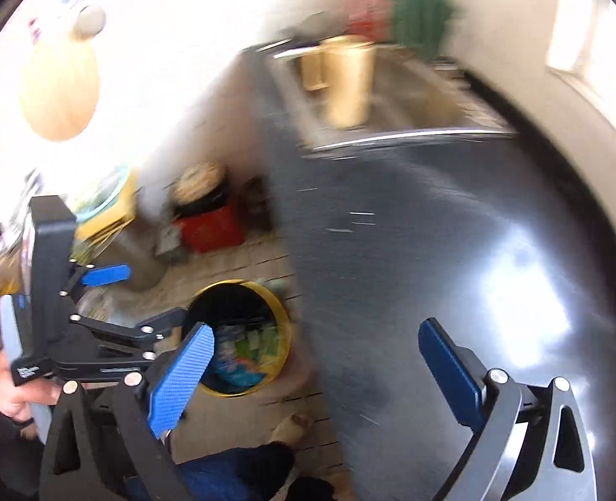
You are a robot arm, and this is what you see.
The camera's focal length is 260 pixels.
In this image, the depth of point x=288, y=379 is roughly 0.672 metres.
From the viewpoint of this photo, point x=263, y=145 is 0.338 metres away.
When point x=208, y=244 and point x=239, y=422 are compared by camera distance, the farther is point x=208, y=244.
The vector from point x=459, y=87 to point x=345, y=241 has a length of 0.473 metres.
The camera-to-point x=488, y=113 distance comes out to 0.359 metres.
